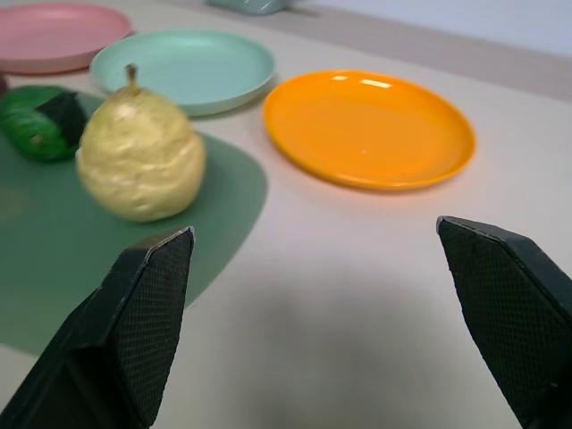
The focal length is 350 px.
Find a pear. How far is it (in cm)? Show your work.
Location: (141, 154)
Edge pixels: (94, 112), (189, 204)
Span in pixels = √((189 − 94)² + (204 − 112)²) = 132 px
Physical span ≈ 7.3 cm
Depth = focal length × physical span / span in pixels = 350 × 7.3 / 132 = 19.4 cm
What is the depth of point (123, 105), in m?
0.186
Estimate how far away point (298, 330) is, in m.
0.185
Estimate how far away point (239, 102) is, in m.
0.338
